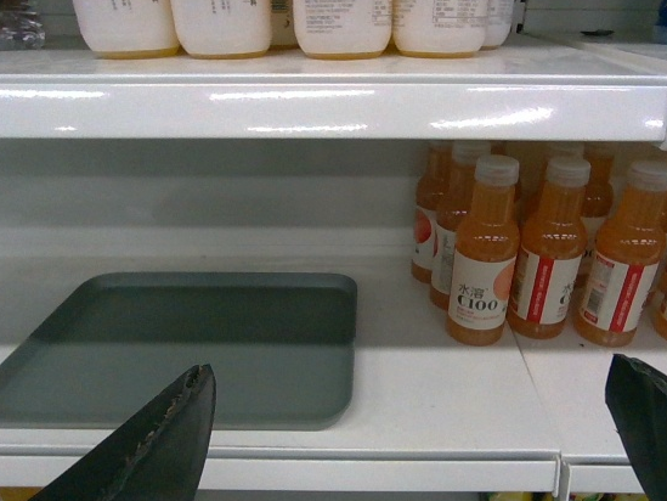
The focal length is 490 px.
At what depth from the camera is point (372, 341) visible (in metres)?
0.533

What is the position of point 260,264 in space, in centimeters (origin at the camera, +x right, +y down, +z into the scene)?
(-10.2, 2.1, 69.5)

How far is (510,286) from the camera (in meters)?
0.520

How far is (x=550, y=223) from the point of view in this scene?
1.555 feet

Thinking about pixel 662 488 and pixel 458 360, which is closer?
pixel 662 488

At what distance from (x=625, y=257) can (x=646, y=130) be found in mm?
242

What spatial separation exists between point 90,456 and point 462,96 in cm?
25.1

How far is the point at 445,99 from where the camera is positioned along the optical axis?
27.0 cm

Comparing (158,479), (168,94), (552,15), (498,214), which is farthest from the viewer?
(552,15)

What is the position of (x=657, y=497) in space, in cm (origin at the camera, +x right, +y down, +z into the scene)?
(5.8, 4.4, 8.1)

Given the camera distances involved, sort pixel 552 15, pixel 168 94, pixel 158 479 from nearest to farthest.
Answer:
pixel 158 479 < pixel 168 94 < pixel 552 15

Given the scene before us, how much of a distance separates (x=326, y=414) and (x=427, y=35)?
31.0 centimetres

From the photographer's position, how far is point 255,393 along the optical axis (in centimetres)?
45.5

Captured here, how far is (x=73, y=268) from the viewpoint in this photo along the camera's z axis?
70.2 centimetres

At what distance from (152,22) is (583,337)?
0.508 meters

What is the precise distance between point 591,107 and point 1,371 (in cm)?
55.8

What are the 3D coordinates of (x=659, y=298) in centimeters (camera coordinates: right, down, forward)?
(37.6, 5.5, 53.7)

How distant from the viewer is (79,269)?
698 mm

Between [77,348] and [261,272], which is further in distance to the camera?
[261,272]

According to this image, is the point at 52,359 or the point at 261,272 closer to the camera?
the point at 52,359

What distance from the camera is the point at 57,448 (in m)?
0.414

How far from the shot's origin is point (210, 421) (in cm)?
10.4

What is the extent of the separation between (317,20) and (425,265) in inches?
14.71
